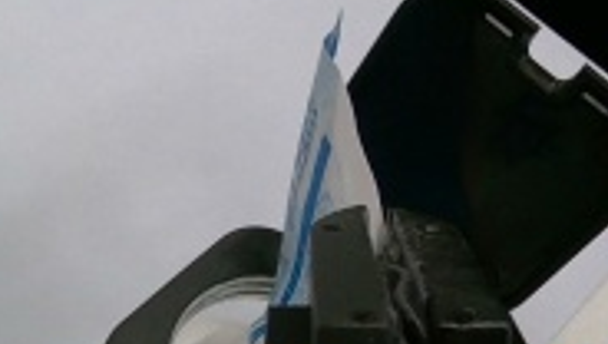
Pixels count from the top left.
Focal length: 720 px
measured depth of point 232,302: 7.7 inches
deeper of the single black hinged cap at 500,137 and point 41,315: point 41,315
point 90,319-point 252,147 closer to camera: point 90,319
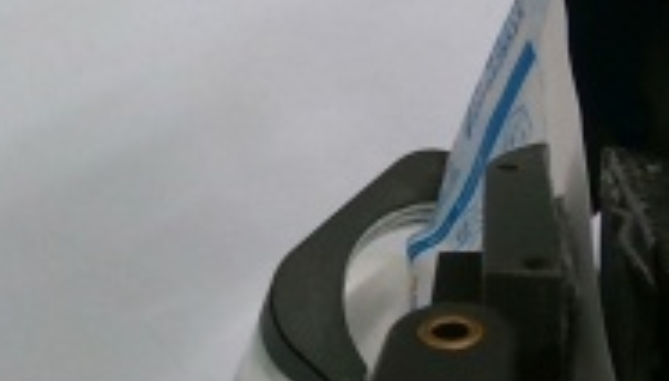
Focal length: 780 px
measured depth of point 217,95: 12.0 inches
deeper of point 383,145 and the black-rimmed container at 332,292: point 383,145
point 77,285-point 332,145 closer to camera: point 77,285
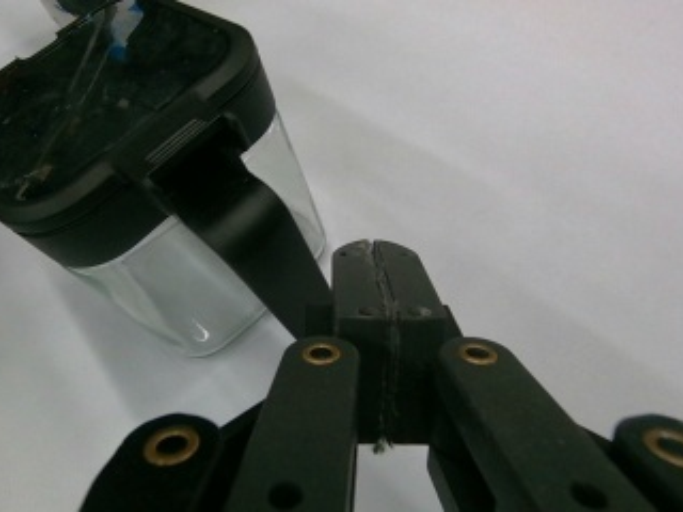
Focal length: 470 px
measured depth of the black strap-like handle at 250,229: 3.9 inches
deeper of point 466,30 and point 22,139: point 466,30
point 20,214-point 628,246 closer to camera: point 20,214
